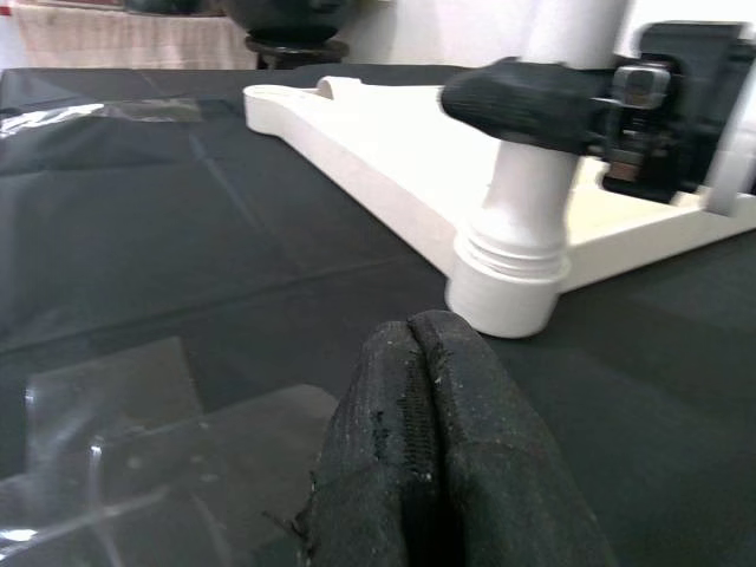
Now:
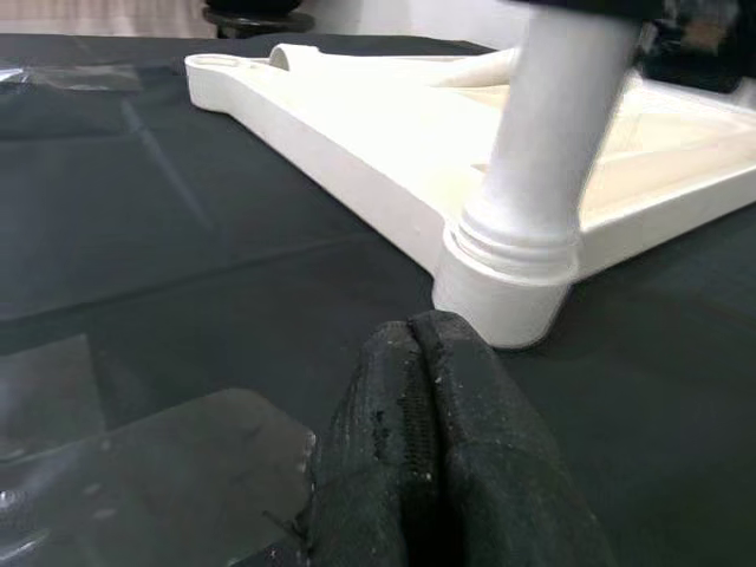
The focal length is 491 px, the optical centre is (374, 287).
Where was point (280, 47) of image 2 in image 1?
[326, 79]
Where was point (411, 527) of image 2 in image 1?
on the gripper
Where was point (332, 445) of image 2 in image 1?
on the gripper
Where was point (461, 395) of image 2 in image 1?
on the gripper
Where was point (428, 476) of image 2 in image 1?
on the gripper
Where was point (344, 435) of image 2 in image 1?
on the gripper
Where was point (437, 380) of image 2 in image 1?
on the gripper
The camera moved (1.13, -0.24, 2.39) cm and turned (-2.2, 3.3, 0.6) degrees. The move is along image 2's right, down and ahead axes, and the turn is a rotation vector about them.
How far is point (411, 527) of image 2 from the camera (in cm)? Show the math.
Same point in image 1: it moves with the camera, so can't triangulate
Depth ≈ 5.9 cm
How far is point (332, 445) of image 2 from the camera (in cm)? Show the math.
Same point in image 1: it moves with the camera, so can't triangulate
Depth ≈ 6.6 cm
